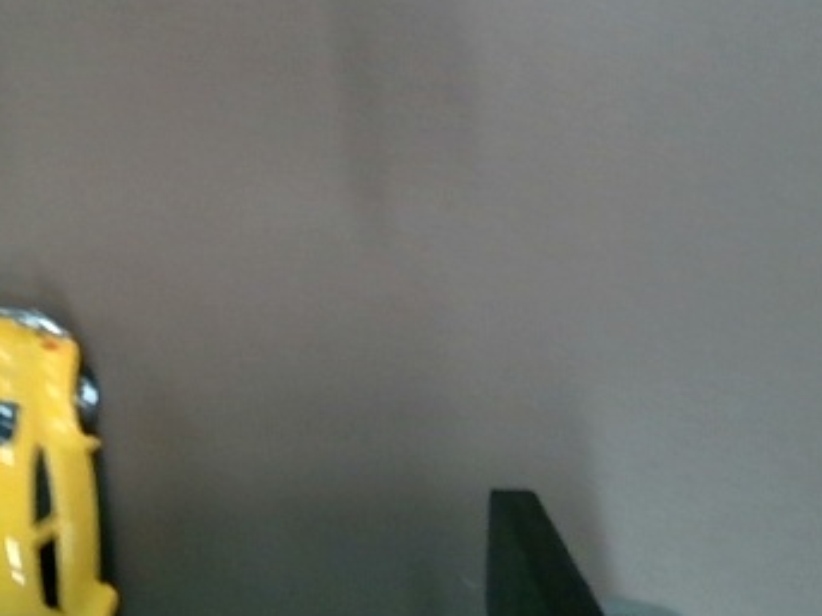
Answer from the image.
How far would the fingers have to move in a straight line to touch the yellow beetle car at (1, 408)? Answer: 3.4 inches
